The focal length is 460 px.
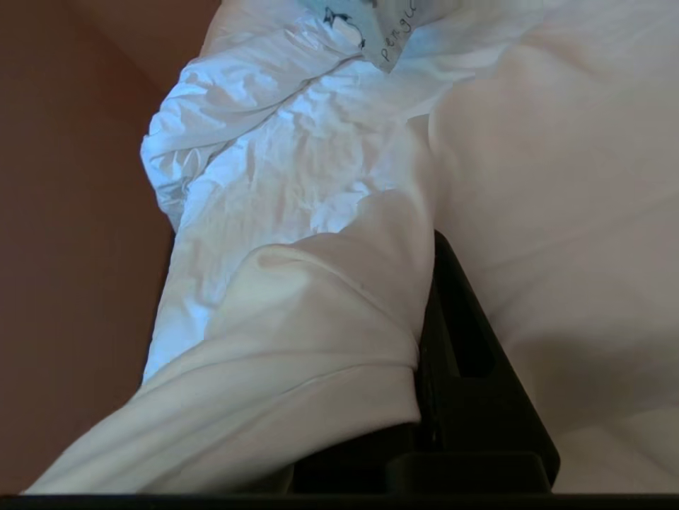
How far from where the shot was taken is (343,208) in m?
0.79

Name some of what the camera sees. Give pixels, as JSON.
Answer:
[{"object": "white cover", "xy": [305, 333]}]

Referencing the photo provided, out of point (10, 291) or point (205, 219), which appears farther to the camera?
point (10, 291)

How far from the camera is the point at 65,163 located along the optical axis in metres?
1.84

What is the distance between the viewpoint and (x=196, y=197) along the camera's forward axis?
1.11m

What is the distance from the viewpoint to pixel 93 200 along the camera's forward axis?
1.89 metres

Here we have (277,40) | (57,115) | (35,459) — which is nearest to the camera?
(277,40)

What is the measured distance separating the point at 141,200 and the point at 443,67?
1673mm

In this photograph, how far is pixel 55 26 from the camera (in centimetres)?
202.6

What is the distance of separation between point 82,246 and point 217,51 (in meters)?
1.06

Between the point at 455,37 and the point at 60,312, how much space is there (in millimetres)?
1545

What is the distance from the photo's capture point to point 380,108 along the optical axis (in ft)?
2.93

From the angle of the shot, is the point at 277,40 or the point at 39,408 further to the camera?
the point at 39,408

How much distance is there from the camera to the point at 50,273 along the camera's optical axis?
5.367 feet

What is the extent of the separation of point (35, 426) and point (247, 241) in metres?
1.08

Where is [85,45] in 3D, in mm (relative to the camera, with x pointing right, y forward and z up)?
(-1180, 2140, 971)

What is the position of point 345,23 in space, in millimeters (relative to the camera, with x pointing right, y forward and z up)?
(12, 862, 445)

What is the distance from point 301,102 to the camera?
3.480 ft
